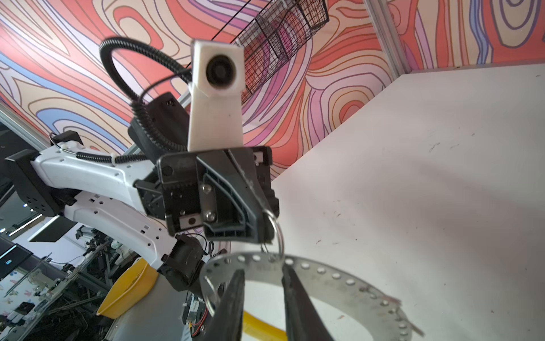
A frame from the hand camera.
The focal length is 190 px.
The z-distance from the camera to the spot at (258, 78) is 575 millimetres.
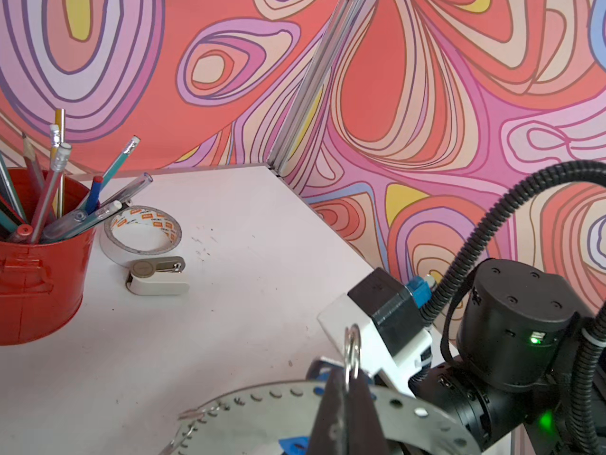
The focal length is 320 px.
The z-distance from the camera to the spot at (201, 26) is 523 millimetres.
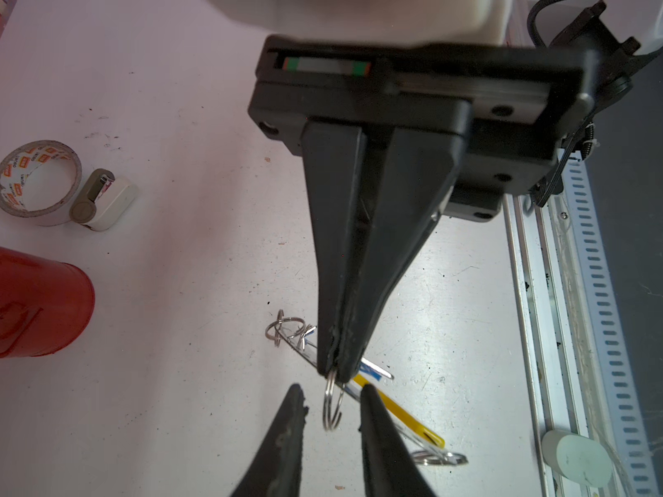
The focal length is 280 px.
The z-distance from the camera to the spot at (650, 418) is 321 millimetres.
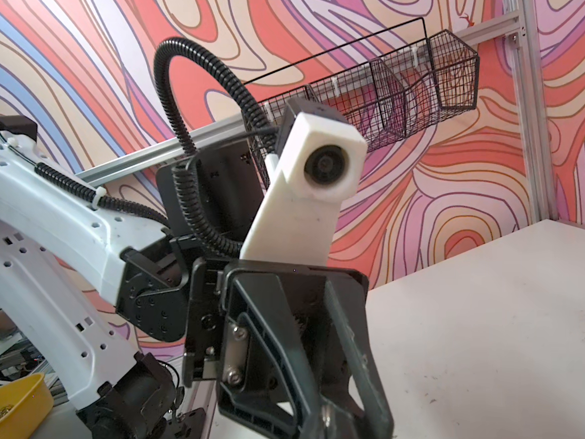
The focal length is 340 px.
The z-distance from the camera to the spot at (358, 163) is 161 millimetres.
